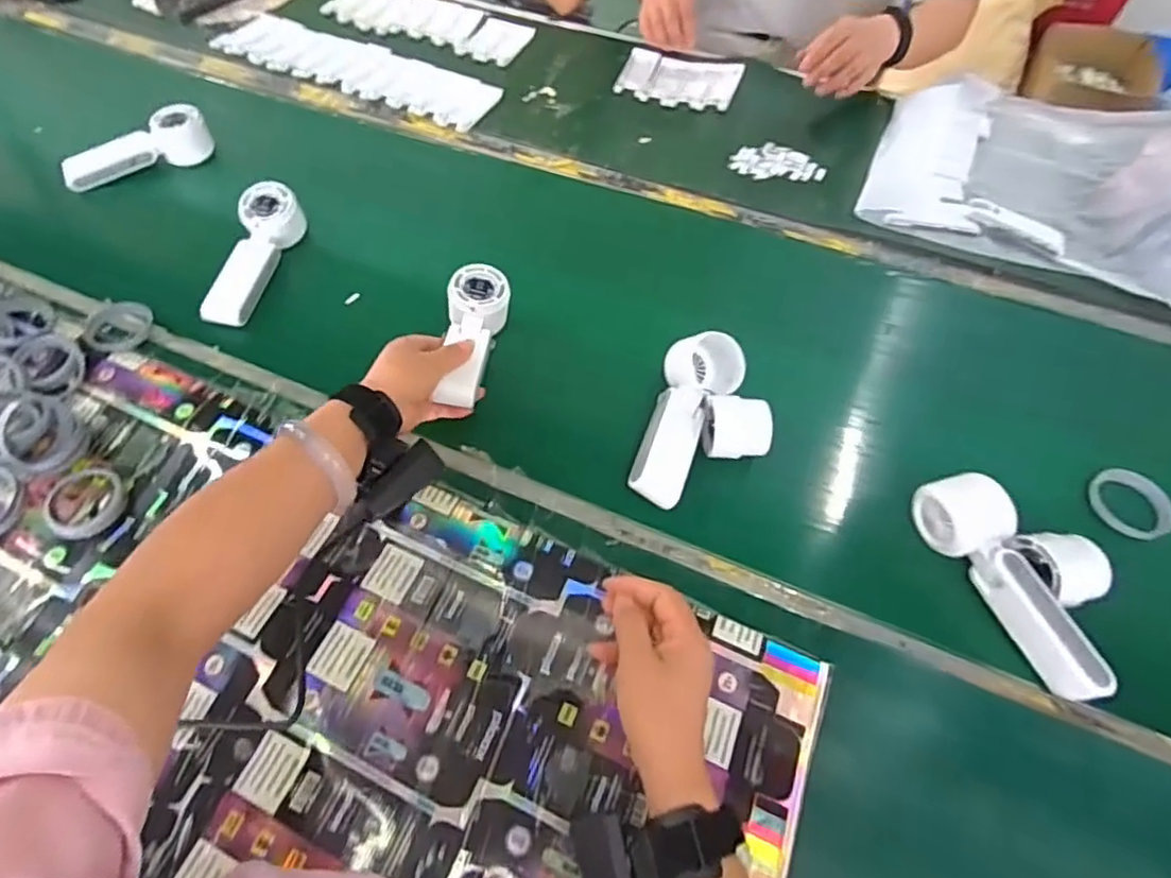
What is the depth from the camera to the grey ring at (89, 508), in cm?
55.9
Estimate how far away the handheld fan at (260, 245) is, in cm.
72.1
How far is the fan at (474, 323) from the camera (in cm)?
63.1
